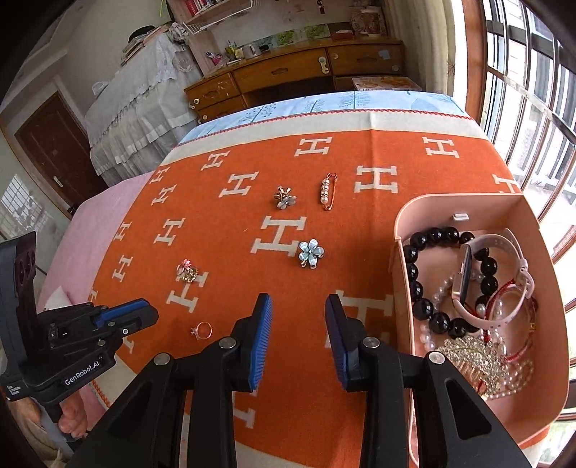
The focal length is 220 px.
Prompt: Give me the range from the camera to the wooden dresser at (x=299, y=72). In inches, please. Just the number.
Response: 31.7

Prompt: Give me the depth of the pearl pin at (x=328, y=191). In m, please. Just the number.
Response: 0.221

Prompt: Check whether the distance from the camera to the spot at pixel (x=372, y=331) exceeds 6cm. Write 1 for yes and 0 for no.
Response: 1

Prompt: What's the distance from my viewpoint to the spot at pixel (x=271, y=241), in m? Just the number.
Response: 0.210

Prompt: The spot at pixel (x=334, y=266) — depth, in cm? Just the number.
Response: 17.8

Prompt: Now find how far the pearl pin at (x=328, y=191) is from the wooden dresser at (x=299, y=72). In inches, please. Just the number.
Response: 38.3

